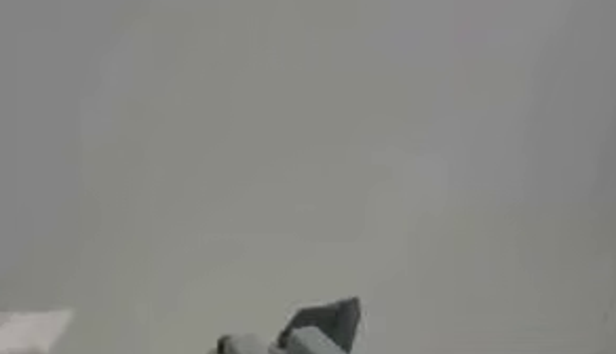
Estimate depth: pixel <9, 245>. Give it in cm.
69.3
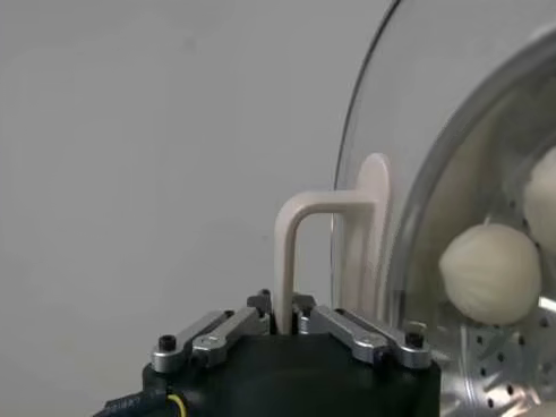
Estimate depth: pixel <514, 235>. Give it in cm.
28.2
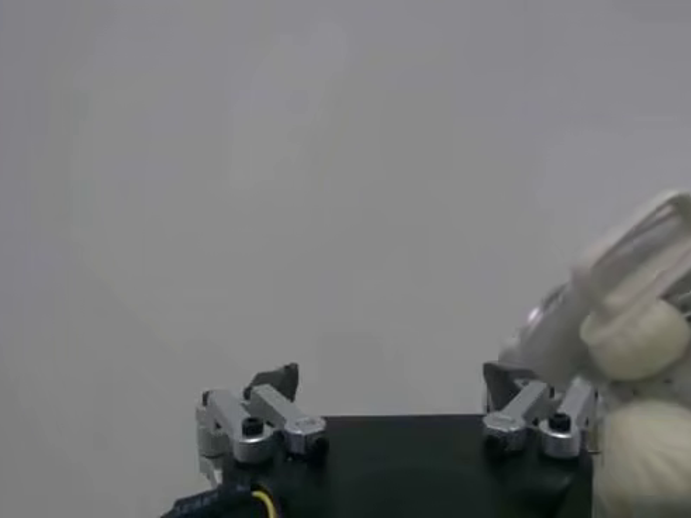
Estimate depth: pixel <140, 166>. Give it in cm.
57.8
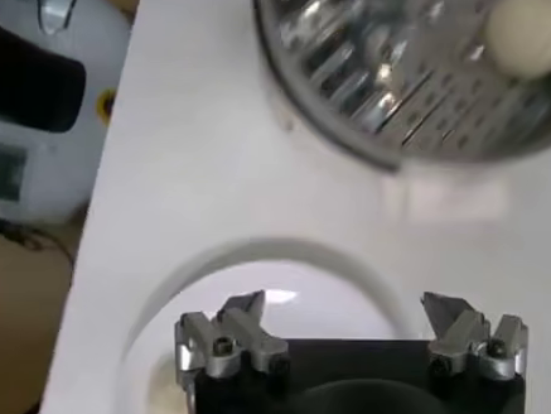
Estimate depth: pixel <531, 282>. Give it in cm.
47.5
